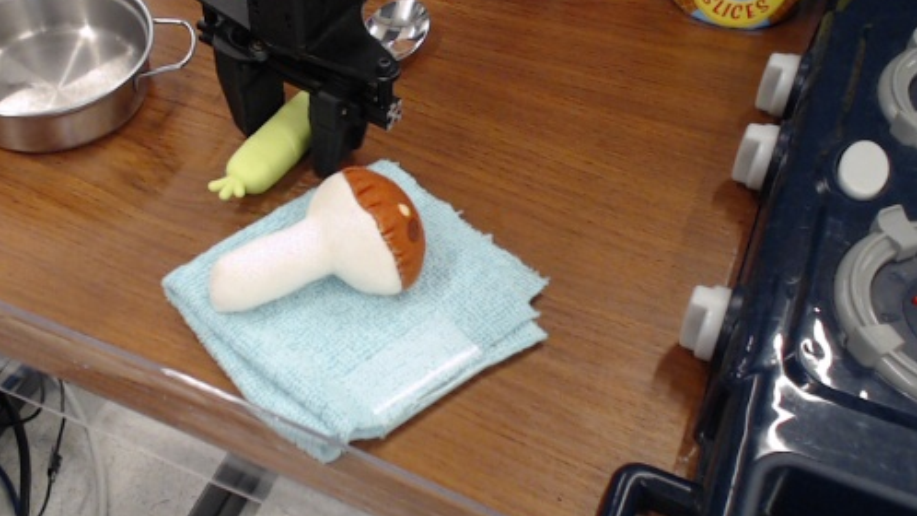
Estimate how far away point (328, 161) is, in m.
0.471
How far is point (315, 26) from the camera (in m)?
0.441
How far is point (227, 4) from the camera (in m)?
0.464
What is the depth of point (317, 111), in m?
0.452
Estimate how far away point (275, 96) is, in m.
0.505
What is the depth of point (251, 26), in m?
0.452
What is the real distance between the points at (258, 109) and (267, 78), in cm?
1.5
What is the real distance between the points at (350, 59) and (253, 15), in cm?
4.5
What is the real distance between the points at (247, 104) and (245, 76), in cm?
1.5
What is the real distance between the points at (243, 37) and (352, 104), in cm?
5.9
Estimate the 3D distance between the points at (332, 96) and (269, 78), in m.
0.060
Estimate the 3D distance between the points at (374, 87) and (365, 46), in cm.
1.6
